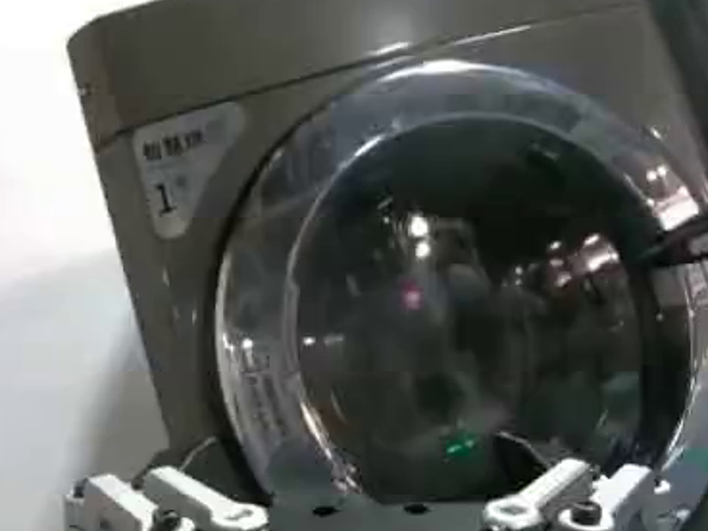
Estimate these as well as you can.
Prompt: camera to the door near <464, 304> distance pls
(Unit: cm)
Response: I'd estimate 70.0 centimeters.

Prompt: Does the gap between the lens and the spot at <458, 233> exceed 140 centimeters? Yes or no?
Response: No.

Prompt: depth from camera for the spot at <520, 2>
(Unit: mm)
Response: The depth is 759 millimeters.

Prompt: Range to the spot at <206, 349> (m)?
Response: Its depth is about 0.620 meters.

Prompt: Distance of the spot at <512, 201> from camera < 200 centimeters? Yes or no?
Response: Yes.

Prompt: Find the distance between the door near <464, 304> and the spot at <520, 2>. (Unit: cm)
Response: roughly 35.9 centimeters

